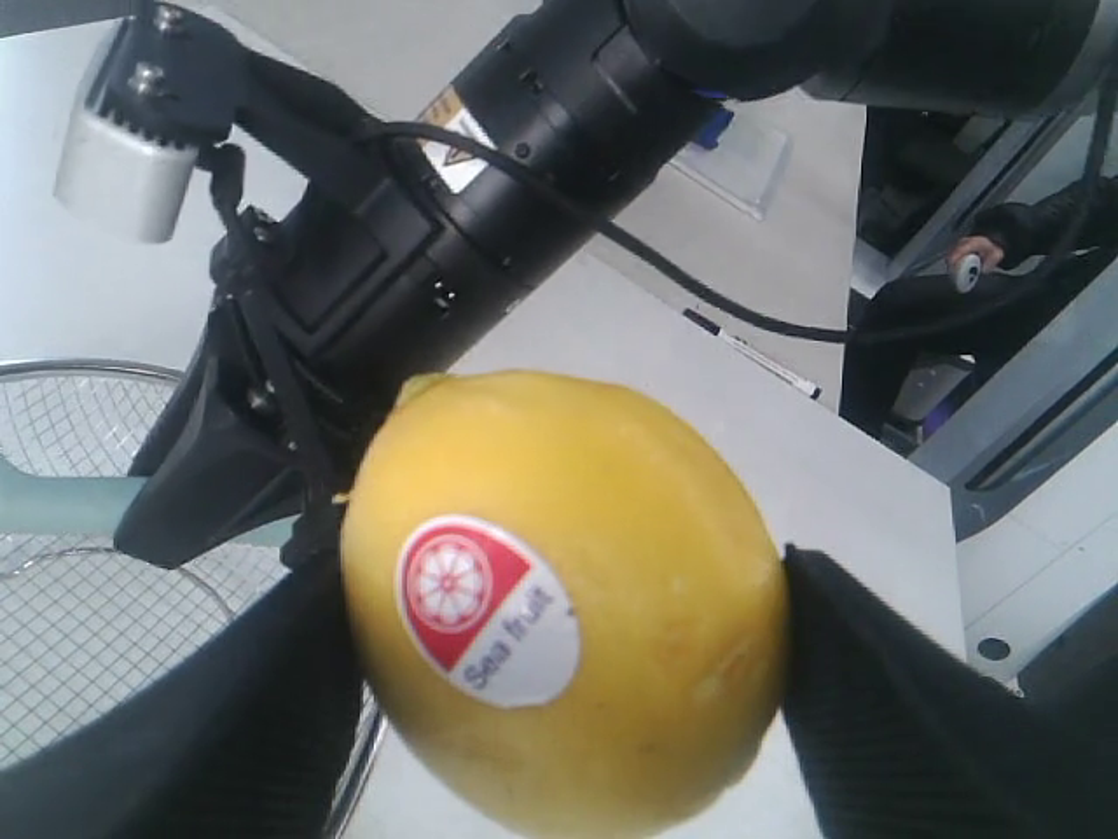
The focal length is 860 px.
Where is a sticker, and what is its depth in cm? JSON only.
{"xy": [486, 610], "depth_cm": 9.2}
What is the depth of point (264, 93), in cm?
21.2
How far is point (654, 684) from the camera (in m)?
0.09
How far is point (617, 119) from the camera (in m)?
0.22
